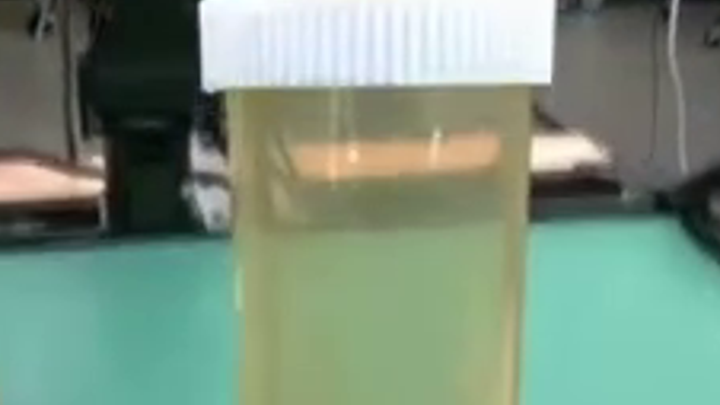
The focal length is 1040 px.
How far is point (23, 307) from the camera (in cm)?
60.3
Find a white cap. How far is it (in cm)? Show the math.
Location: (367, 33)
Endpoints: (201, 37), (551, 30)
Apparent span = √((551 - 201)² + (37 - 30)²) = 350 px
True span ≈ 2.5 cm
Depth = focal length × true span / apparent span = 1040 × 2.5 / 350 = 7.4 cm
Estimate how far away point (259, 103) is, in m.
0.07
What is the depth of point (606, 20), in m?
4.54
